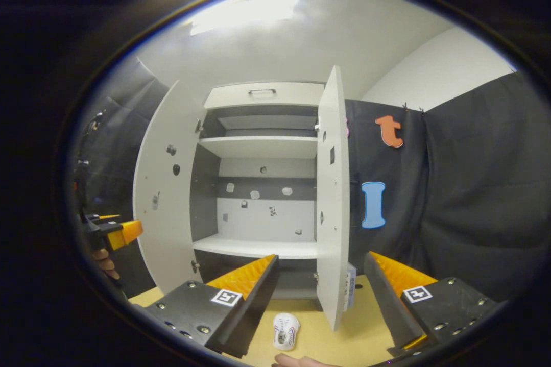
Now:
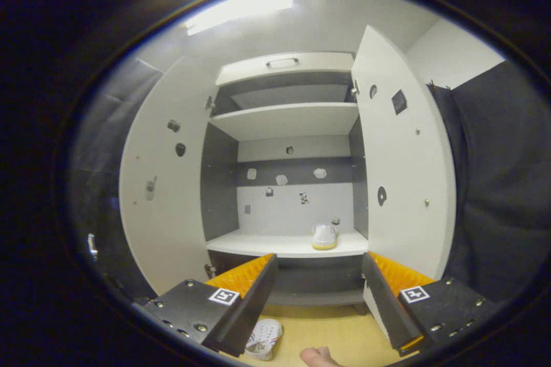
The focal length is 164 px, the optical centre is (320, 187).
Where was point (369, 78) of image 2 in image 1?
[323, 125]
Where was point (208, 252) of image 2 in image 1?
[194, 251]
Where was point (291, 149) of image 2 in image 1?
[264, 169]
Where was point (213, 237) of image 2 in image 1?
[198, 239]
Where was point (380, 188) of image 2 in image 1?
[321, 212]
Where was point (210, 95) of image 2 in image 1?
[200, 119]
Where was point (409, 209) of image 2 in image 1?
[330, 230]
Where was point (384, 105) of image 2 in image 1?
[326, 153]
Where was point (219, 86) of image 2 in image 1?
[207, 109]
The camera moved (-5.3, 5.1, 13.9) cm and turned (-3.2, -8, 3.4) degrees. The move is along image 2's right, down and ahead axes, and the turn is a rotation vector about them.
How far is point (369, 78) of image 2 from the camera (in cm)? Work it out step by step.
In image 1: (323, 125)
Lens distortion: too large to triangulate
Depth ≈ 29.6 cm
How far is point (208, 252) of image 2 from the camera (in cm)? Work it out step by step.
In image 1: (194, 251)
Lens distortion: too large to triangulate
Depth ≈ 37.8 cm
